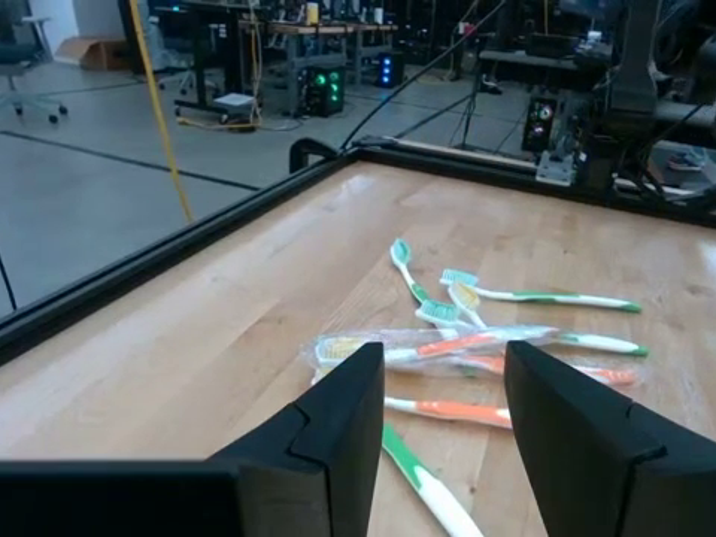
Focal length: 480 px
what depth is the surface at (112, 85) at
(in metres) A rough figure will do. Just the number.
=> 5.5
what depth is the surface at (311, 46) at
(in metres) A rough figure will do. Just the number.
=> 5.3
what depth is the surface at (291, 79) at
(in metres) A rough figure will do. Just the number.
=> 5.0
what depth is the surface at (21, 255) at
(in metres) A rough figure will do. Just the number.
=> 2.2
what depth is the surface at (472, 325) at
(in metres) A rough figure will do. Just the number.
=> 0.4
